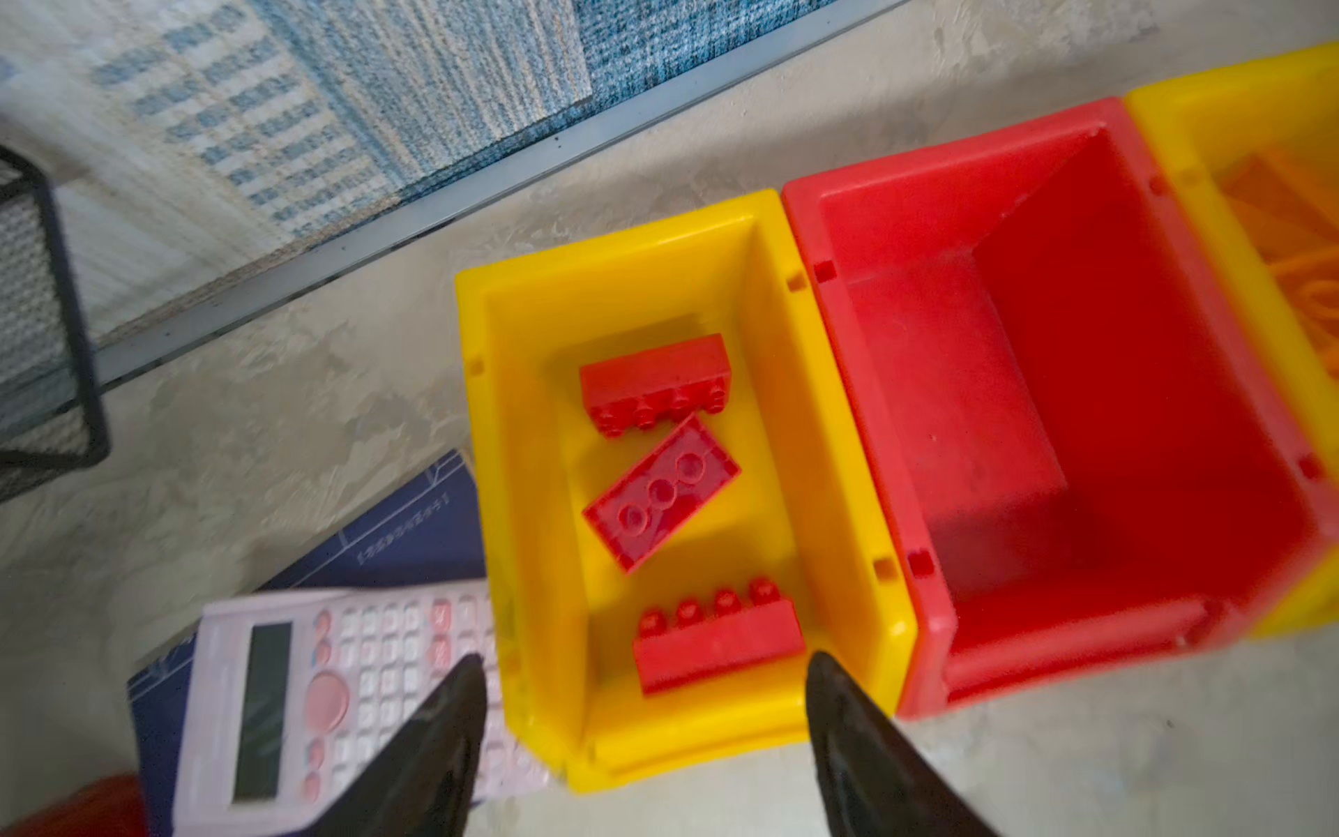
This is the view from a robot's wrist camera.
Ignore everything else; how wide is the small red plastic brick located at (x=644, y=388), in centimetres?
3.0cm
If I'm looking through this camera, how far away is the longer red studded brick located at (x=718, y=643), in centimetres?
17.5cm
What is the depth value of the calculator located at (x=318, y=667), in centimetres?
19.5cm
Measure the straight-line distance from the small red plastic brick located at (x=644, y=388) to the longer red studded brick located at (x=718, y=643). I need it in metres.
0.097m
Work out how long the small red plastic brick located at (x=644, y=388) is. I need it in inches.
2.5in
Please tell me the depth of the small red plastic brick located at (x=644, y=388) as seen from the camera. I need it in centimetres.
19.8cm
